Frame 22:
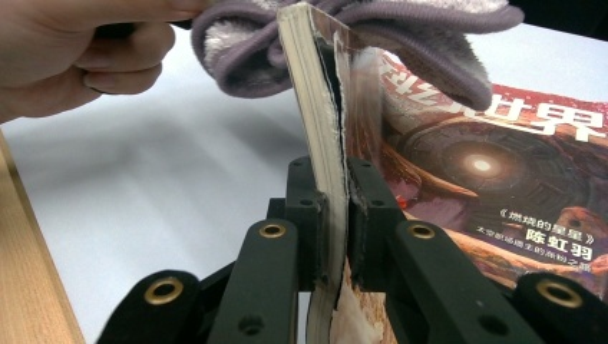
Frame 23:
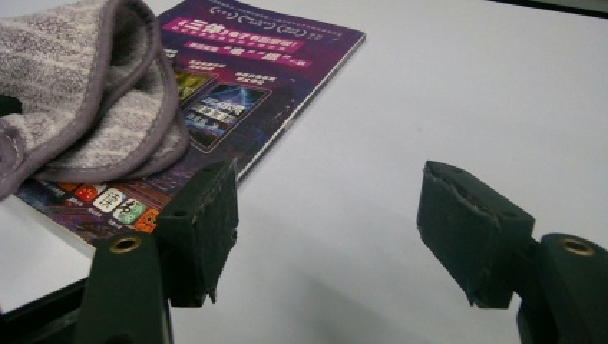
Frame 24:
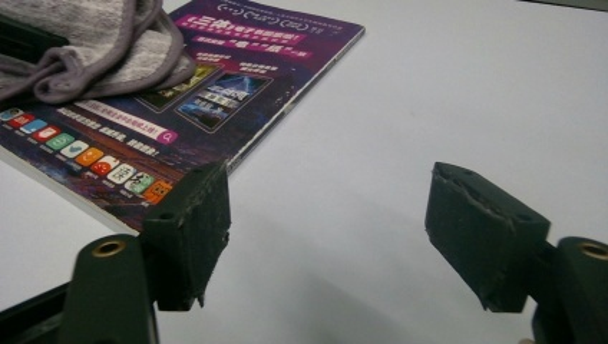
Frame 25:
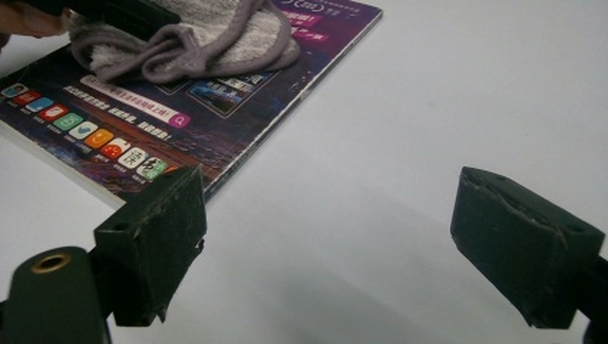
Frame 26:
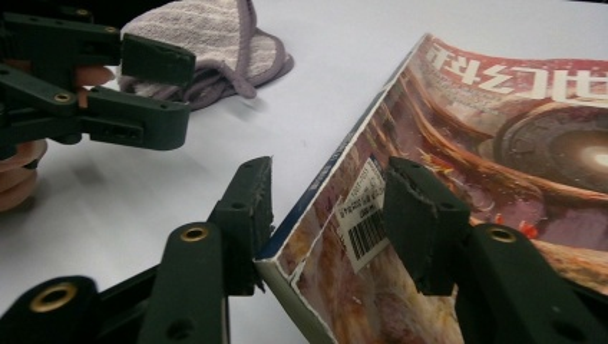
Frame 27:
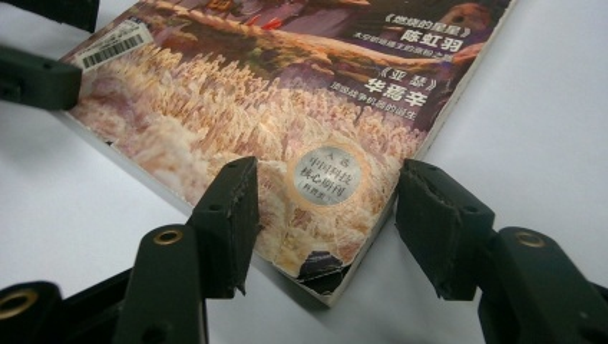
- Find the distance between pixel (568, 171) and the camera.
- about 10.7 cm
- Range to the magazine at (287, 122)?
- about 11.3 cm
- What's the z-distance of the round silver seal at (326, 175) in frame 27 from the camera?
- about 10.0 cm
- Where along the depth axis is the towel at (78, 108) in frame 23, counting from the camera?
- about 15.1 cm
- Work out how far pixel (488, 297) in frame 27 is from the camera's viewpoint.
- about 6.4 cm
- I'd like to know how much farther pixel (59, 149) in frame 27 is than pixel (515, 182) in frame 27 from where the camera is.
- about 2.7 cm
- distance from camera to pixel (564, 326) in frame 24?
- about 5.9 cm
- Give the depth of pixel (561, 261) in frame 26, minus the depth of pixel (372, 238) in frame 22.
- 4.5 cm
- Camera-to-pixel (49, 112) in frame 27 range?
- about 14.6 cm
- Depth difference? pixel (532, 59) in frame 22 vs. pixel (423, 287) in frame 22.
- about 23.9 cm
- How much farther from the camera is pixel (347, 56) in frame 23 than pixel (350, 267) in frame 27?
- 15.6 cm
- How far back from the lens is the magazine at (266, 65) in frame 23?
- about 23.4 cm
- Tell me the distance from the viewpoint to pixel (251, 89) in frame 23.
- about 21.4 cm
